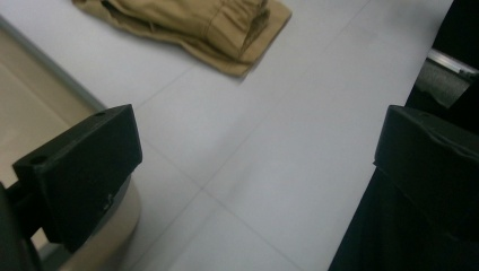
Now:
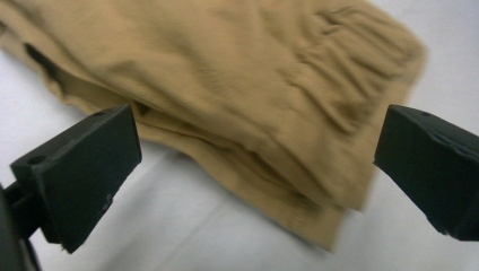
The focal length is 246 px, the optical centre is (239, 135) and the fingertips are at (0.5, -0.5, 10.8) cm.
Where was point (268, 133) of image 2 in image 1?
[208, 22]
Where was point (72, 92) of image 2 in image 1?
[123, 22]
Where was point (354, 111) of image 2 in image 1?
[245, 21]
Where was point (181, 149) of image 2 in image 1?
[174, 41]
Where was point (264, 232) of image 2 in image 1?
[213, 74]
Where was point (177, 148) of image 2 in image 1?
[172, 39]
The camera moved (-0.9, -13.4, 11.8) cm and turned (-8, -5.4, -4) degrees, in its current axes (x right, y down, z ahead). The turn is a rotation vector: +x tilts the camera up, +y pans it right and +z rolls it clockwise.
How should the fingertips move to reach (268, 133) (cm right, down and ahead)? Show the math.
Same point in image 1: (208, 22)
Lens distortion: small
Corrected for the turn = (208, 22) rotated by (8, 5.4, 4) degrees = (240, -23)
Disparity in y = -23 - 133 = -156 px
Pixels from centre = -23 - 135 = -158 px
Depth = (focal length × move down - pixels from centre × move ahead) / disparity = (246 × (-13.4) - (-158) × 11.8) / (-156) = (-3296.4 - (-1864.4)) / (-156) = -1432 / (-156) = 9.2 cm
Right of the camera = (x - centre x) × depth / focal length = (268 - 239) × 9.2 / 246 = 1.1 cm
Down from the camera = (y - centre y) × depth / focal length = (133 - 135) × 9.2 / 246 = -0.1 cm
From the fingertips = (right, down, depth) - fingertips = (1.1, -0.1, 9.2) - (0.5, -0.5, 10.8) = (0.6, 0.4, -1.6) cm
Would closing now pinch that exact spot? yes
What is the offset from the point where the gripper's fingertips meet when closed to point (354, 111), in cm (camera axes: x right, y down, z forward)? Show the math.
Same point in image 1: (245, 21)
Lens distortion: small
Corrected for the turn = (245, 21) rotated by (8, 5.4, 4) degrees = (280, -24)
Disparity in y = -24 - 111 = -135 px
Pixels from centre = -24 - 135 = -159 px
Depth = (focal length × move down - pixels from centre × move ahead) / disparity = (246 × (-13.4) - (-159) × 11.8) / (-135) = (-3296.4 - (-1876.2)) / (-135) = -1420.2 / (-135) = 10.5 cm
Right of the camera = (x - centre x) × depth / focal length = (354 - 239) × 10.5 / 246 = 4.9 cm
Down from the camera = (y - centre y) × depth / focal length = (111 - 135) × 10.5 / 246 = -1.0 cm
From the fingertips = (right, down, depth) - fingertips = (4.9, -1.0, 10.5) - (0.5, -0.5, 10.8) = (4.4, -0.5, -0.3) cm
Would closing now pinch that exact spot? maybe
